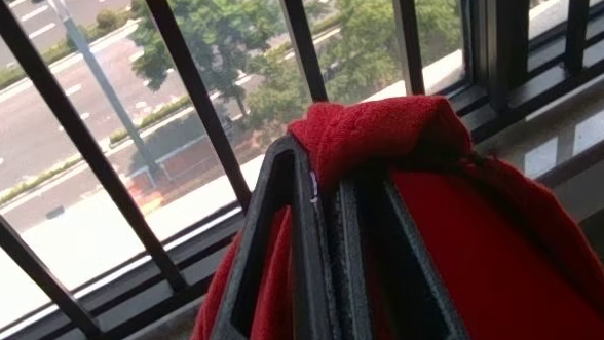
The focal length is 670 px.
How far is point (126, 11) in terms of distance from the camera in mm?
684

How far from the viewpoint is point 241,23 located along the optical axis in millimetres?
759

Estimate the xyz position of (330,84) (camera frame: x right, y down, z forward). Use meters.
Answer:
(0.035, -0.111, 0.872)

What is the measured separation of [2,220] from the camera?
0.734 m

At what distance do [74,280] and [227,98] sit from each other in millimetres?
333

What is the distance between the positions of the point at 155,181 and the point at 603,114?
25.52 inches

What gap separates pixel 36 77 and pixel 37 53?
0.026 meters

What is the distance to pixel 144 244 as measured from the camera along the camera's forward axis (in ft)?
2.759

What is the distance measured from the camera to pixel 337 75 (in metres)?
0.868

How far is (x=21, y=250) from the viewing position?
759 millimetres

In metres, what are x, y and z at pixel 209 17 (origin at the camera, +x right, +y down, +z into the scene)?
(-0.103, -0.168, 0.733)

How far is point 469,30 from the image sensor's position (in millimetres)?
956

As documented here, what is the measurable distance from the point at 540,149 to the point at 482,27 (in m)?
0.198

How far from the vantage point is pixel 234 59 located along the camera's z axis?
2.589ft

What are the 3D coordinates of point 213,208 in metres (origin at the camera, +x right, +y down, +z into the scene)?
(-0.125, 0.052, 0.927)

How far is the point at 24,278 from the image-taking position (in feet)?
2.802

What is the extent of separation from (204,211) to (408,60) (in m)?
0.340

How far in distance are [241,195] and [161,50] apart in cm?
22.5
